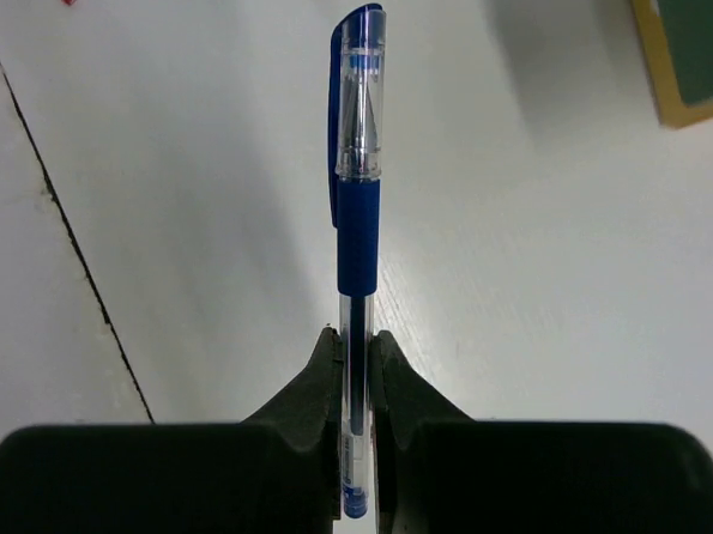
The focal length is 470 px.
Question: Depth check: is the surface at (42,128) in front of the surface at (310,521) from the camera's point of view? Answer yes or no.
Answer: no

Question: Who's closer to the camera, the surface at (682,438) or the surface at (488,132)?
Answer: Measured from the camera, the closer of the surface at (682,438) and the surface at (488,132) is the surface at (682,438).

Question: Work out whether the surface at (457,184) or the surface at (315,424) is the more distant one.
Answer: Between the surface at (315,424) and the surface at (457,184), the one that lies farther from the camera is the surface at (457,184).

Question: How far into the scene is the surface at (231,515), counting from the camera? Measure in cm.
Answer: The estimated depth of the surface at (231,515) from the camera is 3.6cm.

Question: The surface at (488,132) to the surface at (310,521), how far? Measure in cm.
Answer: Taking depth into account, the surface at (488,132) and the surface at (310,521) are 35.0cm apart.

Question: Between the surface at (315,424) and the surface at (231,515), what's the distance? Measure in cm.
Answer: The estimated distance from the surface at (231,515) to the surface at (315,424) is 4.2cm.

